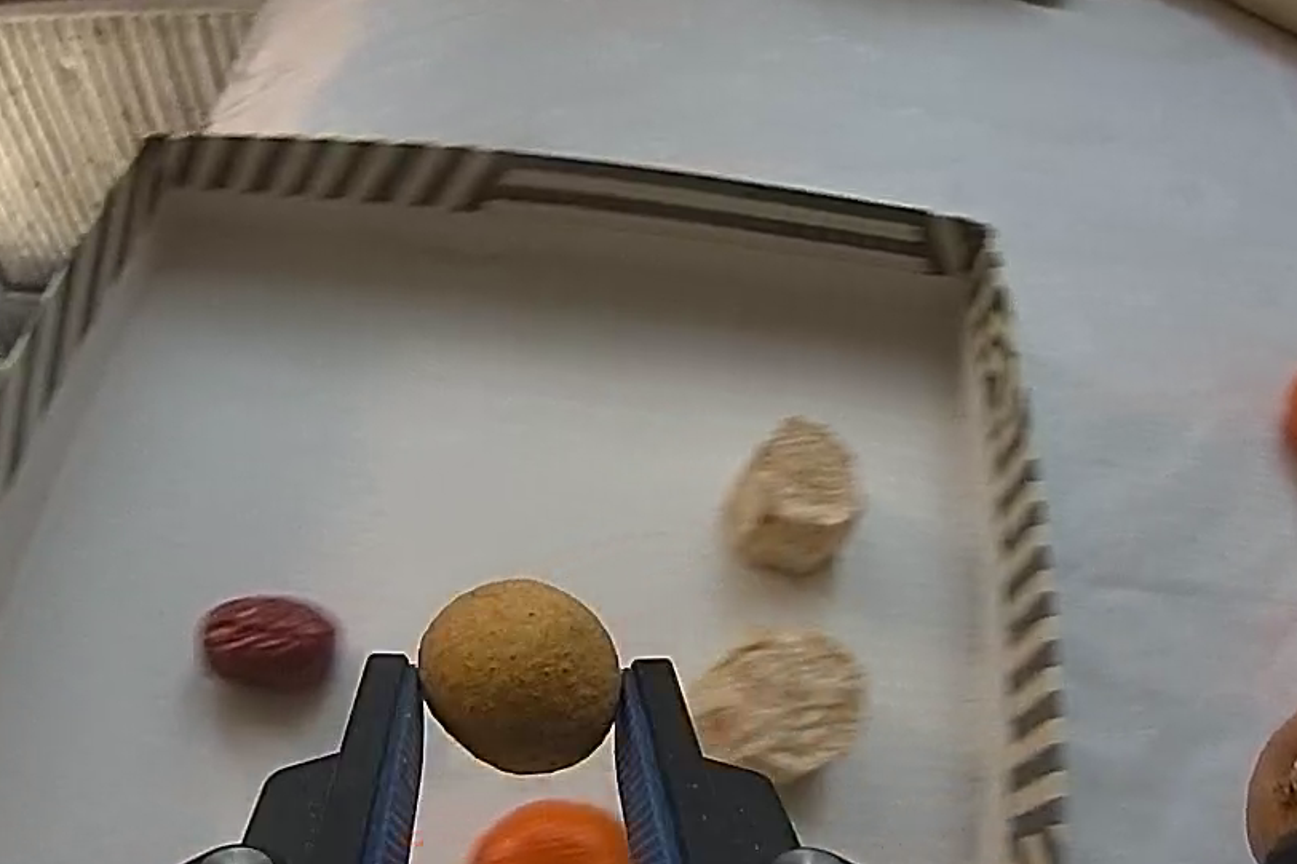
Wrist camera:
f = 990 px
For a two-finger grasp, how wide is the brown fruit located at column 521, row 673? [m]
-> 0.025 m
